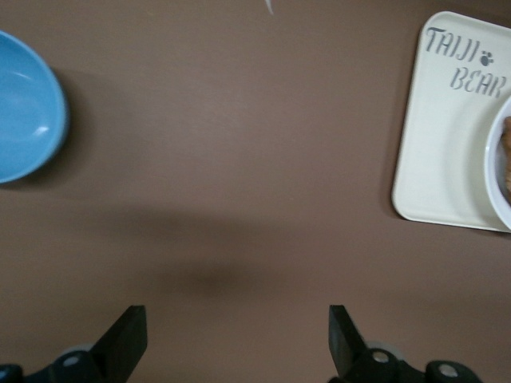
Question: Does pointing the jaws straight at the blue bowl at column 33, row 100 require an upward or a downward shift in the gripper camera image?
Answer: up

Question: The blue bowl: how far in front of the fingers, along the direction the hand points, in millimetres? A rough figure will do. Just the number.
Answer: 153

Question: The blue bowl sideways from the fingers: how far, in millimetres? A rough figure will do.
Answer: 214 to the left

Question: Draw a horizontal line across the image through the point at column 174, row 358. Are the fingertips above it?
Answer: yes

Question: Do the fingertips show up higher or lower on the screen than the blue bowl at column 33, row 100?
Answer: lower

